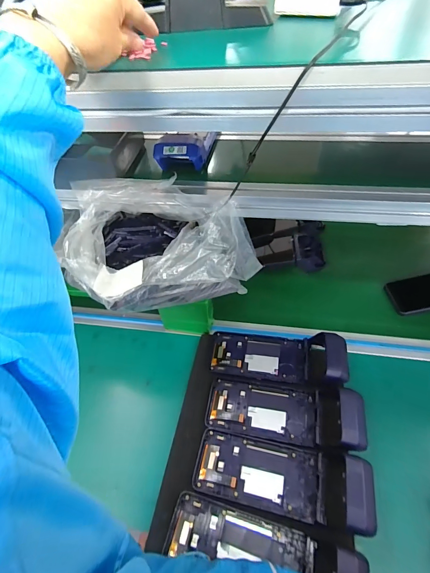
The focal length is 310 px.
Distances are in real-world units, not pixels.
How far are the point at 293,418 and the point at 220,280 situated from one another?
0.236 metres

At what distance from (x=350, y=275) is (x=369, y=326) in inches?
4.80

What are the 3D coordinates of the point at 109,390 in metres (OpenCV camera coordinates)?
(-0.196, 0.193, 0.574)

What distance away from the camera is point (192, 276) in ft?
1.499

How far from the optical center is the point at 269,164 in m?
0.793

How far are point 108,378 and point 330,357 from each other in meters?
0.396

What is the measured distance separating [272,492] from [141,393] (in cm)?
27.5

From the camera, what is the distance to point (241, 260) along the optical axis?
0.500 m

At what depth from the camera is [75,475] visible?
52.3 cm

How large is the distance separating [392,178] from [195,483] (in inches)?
28.82

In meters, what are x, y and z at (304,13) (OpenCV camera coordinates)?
(0.113, -0.344, 0.390)

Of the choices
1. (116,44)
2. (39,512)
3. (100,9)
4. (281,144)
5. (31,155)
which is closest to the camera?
(39,512)

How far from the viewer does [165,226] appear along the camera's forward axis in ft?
1.807

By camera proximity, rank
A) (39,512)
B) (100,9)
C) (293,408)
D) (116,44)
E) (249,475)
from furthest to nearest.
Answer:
1. (293,408)
2. (249,475)
3. (116,44)
4. (100,9)
5. (39,512)

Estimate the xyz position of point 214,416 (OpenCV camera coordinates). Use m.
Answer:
(0.000, 0.200, 0.475)

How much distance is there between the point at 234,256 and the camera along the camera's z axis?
49.2cm

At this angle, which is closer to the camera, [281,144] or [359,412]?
[359,412]

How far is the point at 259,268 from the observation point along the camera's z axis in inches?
20.59

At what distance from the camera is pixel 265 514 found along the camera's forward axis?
1.296ft

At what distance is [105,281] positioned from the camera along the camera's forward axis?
1.467ft

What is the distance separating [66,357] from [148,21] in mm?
329

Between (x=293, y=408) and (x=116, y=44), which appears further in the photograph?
(x=293, y=408)
